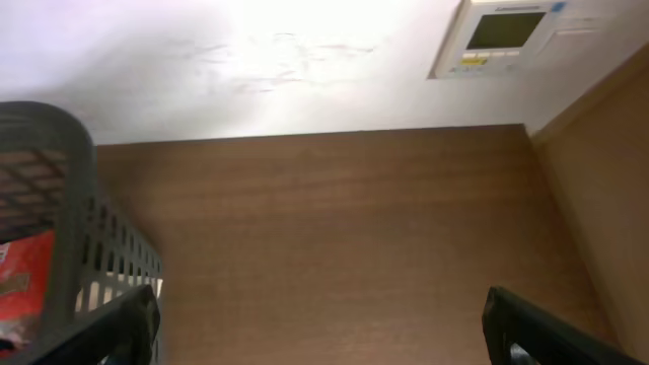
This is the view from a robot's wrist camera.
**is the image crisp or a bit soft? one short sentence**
The image is a bit soft and blurry.

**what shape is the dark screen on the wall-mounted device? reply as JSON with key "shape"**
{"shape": "rectangle"}

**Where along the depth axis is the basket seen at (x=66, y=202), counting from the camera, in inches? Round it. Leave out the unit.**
9

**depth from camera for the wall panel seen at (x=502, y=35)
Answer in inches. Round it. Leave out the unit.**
16

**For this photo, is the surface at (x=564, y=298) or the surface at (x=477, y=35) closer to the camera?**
surface at (x=477, y=35)

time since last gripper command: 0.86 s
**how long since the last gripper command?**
0.86 s

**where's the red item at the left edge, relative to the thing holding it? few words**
inside the grey plastic basket

